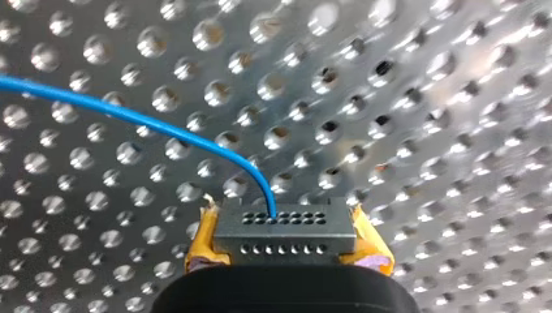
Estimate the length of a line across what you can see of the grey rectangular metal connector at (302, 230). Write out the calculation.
Real size ~ 4.0 cm
Opposite edges: (216, 230), (353, 230)
Size in the image = 353 - 216 = 137 px
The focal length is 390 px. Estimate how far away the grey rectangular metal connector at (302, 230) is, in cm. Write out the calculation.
Distance from the camera = focal length * real size / size in the image = 390 * 4.0 / 137 = 11.4 cm
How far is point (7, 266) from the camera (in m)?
0.189
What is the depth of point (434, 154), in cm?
15.4
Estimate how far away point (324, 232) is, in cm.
11.3
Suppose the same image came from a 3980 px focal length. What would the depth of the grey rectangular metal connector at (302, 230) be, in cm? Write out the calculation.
Distance from the camera = focal length * real size / size in the image = 3980 * 4.0 / 137 = 116.2 cm
